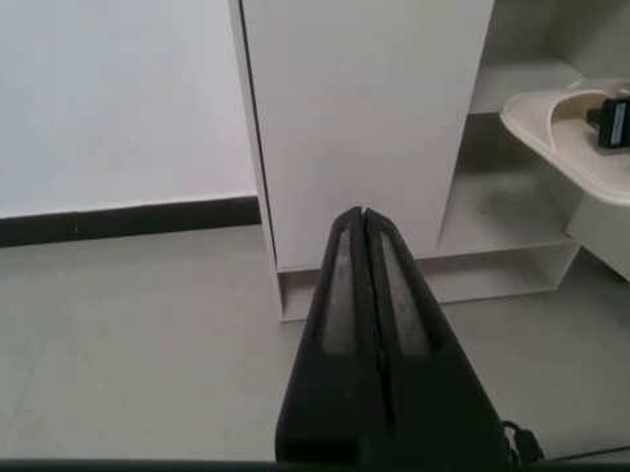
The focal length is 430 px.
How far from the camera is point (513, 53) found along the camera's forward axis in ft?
1.806

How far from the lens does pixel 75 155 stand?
606 millimetres

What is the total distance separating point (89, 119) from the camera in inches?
22.68

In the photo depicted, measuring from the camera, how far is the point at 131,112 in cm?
57.5

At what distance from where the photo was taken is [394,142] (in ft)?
1.351

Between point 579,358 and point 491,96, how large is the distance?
38.2cm

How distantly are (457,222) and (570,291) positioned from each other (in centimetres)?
23.4

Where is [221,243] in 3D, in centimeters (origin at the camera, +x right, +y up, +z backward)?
(-15.1, -1.1, -68.7)

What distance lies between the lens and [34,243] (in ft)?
2.220

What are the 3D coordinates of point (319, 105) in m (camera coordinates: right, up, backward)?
(0.004, 0.115, -0.375)

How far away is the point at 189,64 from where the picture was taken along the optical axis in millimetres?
543

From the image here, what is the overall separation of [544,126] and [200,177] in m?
0.474

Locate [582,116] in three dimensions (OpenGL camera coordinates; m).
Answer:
(0.230, 0.103, -0.355)

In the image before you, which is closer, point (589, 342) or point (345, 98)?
point (345, 98)

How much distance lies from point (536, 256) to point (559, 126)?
35.5 cm

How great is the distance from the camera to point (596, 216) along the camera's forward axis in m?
0.503

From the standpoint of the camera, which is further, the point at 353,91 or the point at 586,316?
the point at 586,316

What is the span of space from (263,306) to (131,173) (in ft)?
0.904

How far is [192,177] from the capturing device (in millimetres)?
648

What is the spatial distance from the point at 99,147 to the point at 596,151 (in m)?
0.596

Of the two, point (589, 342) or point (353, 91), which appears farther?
point (589, 342)
